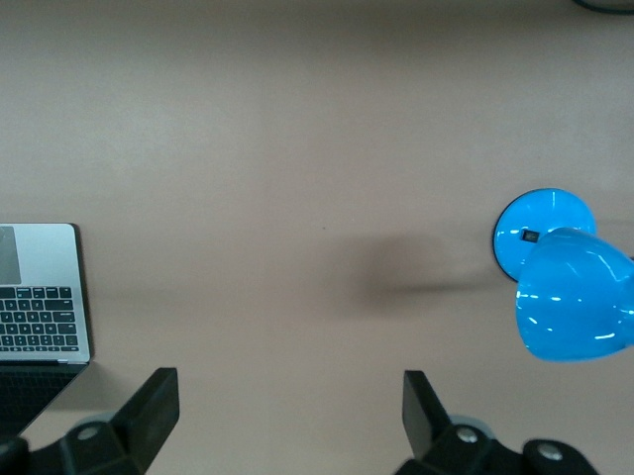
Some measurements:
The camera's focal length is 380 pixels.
Operator: Guess how far pixel (x=441, y=71) is from the lens.
A: 1.501 metres
B: 0.505 metres
C: 0.871 metres
Robot: B
Operator: Can you measure pixel (x=441, y=71) to pixel (x=42, y=107)?
A: 1.124 metres
B: 0.537 metres
Robot: B
Operator: distance from camera to pixel (x=42, y=107)?
A: 1.118 metres
B: 0.756 metres
C: 0.512 metres
Robot: C
Operator: What's the z-distance of pixel (x=427, y=203) from the camera?
A: 0.995 metres
B: 0.536 metres
Robot: B
Operator: What's the depth to pixel (x=570, y=160)?
A: 1.180 metres
B: 0.788 metres
C: 0.526 metres
Robot: C
Operator: Guess how far pixel (x=171, y=87) is from the lens.
A: 0.291 metres
B: 0.886 metres
C: 0.508 metres
Robot: C
